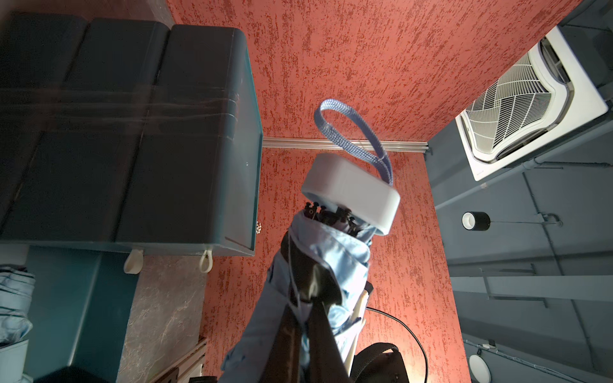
direct distance the surface at [198, 168]–the surface at [83, 338] = 31.1 centimetres
the surface at [80, 80] distance from viewpoint = 19.0 centimetres
depth gap the surface at [278, 195] vs the surface at [278, 277] = 84.2 centimetres
